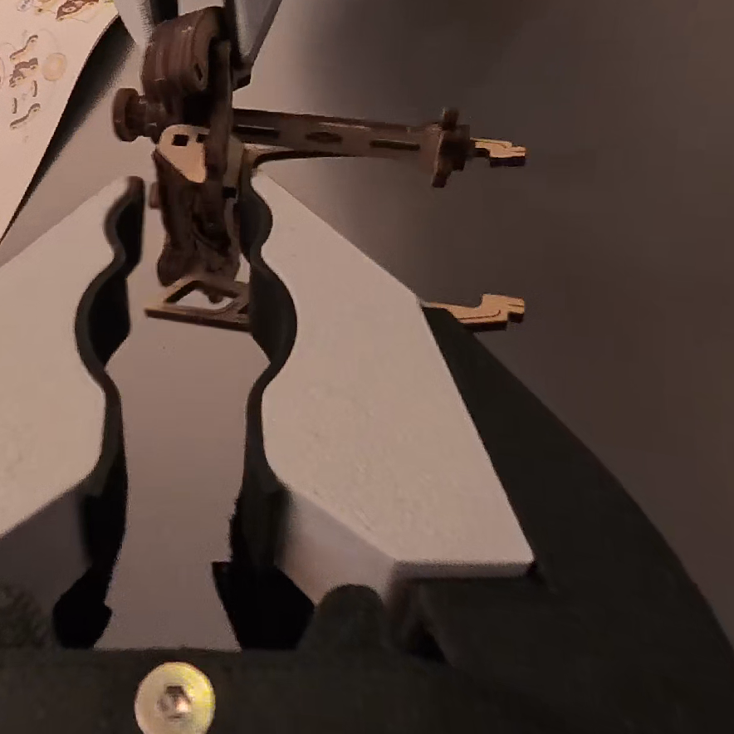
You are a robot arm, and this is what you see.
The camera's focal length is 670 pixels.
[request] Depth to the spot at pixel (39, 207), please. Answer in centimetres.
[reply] 28.8 centimetres
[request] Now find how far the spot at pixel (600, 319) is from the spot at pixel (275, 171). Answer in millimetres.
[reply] 130 millimetres
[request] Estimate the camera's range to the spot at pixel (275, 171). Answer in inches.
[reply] 10.7 inches
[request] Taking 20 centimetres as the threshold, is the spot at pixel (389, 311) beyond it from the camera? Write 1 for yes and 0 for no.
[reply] 0
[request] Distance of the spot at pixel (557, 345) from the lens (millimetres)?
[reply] 245 millimetres
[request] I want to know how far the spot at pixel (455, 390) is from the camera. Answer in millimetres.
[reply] 89 millimetres
